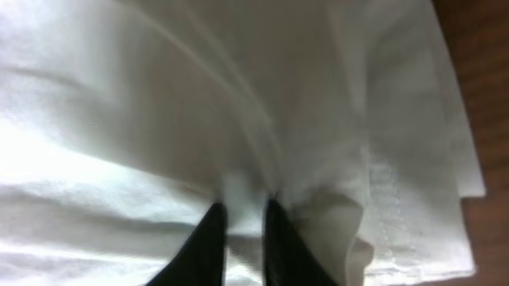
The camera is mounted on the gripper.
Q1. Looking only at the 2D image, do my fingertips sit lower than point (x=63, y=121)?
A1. Yes.

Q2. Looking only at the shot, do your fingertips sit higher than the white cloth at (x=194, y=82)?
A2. No.

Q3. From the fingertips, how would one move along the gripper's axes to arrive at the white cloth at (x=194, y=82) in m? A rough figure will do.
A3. Move 0.01 m to the left, 0.05 m up and 0.00 m forward.

